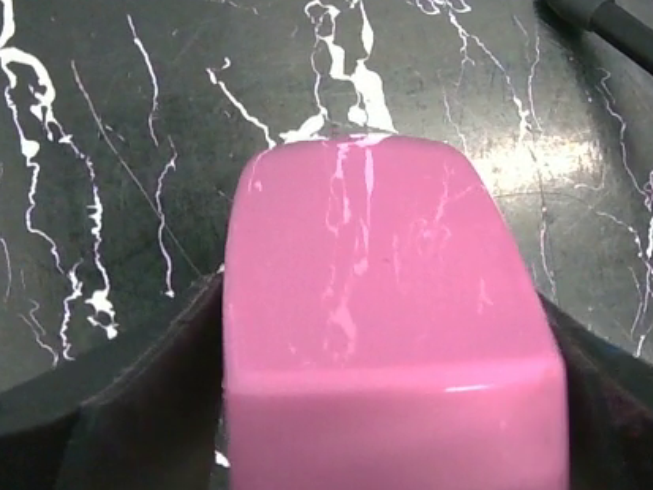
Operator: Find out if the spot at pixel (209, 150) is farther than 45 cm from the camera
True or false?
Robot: false
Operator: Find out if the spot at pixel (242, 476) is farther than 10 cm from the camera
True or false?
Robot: false
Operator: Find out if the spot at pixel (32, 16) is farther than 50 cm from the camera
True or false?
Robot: false
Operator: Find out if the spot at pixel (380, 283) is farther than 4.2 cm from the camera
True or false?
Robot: true
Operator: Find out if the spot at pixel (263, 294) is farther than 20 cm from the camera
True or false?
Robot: false
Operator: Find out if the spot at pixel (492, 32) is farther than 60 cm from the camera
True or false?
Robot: false
